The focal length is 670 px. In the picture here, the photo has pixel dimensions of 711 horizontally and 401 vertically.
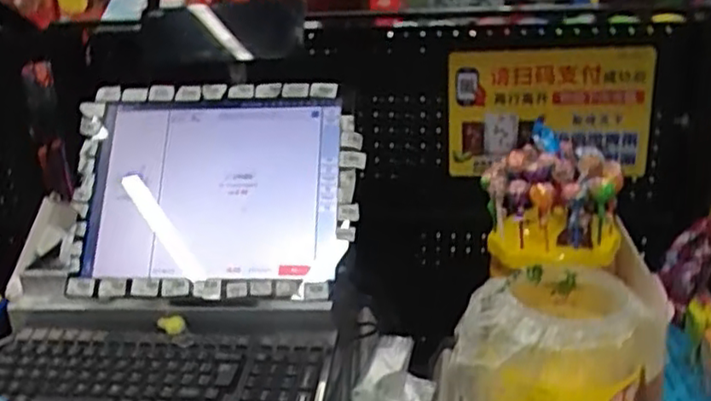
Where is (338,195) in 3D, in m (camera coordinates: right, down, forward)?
(-0.021, -0.006, 0.816)

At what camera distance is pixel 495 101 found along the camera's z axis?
1022mm

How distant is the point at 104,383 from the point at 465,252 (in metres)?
0.608

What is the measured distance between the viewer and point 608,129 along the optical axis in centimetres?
98.5

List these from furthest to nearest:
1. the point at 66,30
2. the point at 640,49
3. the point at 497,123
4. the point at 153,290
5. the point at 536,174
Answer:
1. the point at 66,30
2. the point at 497,123
3. the point at 640,49
4. the point at 153,290
5. the point at 536,174

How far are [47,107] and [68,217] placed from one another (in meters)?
0.234

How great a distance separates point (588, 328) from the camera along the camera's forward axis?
0.611 m

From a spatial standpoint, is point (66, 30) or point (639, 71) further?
point (66, 30)

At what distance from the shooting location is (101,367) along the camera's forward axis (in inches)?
29.54

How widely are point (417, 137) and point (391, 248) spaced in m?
0.205

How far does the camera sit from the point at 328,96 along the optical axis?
35.19 inches

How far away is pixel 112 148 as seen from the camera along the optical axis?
0.907 meters

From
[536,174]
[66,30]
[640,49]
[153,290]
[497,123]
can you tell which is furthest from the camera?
[66,30]

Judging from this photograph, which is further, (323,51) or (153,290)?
(323,51)

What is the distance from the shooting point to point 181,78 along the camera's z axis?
3.316 feet

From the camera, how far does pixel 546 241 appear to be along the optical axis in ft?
2.437

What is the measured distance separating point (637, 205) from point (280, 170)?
55.3 cm

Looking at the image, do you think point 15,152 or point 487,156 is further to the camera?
point 15,152

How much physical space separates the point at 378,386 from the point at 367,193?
36.6cm

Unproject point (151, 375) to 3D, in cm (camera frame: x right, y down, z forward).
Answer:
(-22.1, 19.0, 73.1)

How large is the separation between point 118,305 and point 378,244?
0.521 m

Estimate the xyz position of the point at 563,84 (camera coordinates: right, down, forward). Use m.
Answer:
(0.298, -0.166, 0.970)

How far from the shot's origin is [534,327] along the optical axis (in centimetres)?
62.3
